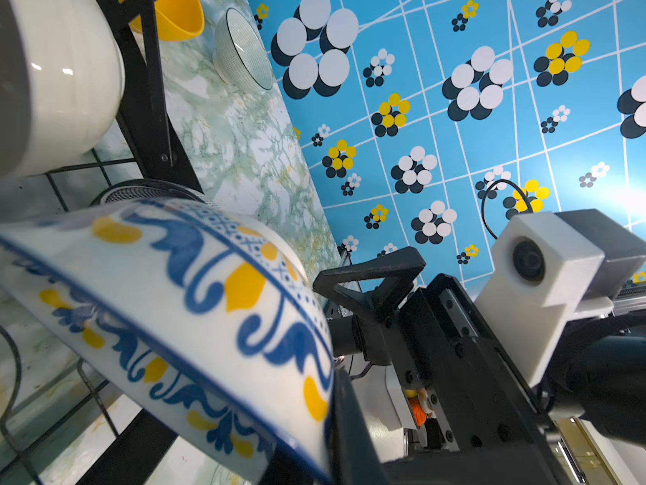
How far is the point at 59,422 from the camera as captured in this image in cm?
17.4

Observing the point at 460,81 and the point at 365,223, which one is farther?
the point at 365,223

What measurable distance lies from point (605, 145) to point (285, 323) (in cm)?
81.8

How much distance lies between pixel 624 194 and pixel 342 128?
62.6 centimetres

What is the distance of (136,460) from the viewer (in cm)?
15.8

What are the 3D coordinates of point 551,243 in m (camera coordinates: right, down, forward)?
(0.098, 0.000, 0.122)

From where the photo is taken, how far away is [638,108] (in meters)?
0.550

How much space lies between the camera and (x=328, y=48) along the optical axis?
2.167 feet

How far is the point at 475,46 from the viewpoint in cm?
58.6

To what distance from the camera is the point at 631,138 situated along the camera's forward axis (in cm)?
56.7

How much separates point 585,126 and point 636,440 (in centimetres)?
64.6

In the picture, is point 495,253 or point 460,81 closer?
point 495,253

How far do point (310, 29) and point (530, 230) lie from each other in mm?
725

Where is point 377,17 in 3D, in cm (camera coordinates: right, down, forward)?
(12.3, -48.0, 61.5)

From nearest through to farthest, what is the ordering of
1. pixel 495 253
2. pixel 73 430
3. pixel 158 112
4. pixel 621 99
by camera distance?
pixel 495 253
pixel 73 430
pixel 158 112
pixel 621 99

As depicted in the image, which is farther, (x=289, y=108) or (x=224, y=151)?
(x=289, y=108)

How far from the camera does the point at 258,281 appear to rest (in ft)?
0.204

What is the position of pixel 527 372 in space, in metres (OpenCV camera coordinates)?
(0.110, 0.065, 0.157)

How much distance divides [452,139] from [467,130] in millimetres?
35

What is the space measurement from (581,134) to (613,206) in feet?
0.544

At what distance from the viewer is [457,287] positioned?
20.4cm

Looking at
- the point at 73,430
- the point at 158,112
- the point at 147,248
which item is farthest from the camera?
the point at 158,112

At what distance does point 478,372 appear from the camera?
0.532 ft
